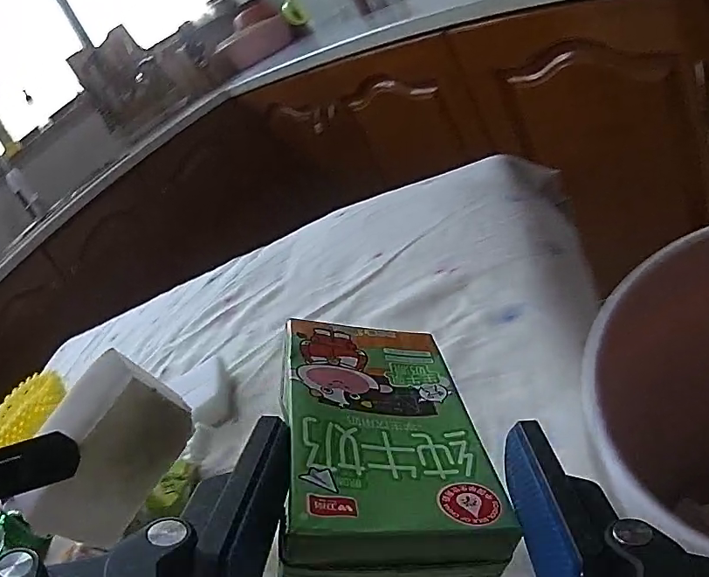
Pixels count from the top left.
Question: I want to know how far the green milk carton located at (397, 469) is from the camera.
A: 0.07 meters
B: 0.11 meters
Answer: B: 0.11 meters

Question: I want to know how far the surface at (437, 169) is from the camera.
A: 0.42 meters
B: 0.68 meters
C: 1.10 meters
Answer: C: 1.10 meters

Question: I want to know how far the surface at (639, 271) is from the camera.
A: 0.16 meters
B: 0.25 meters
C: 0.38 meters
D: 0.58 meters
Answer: B: 0.25 meters

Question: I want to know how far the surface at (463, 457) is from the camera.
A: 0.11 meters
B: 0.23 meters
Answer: A: 0.11 meters

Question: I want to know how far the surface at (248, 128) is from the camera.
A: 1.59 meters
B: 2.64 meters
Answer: A: 1.59 meters

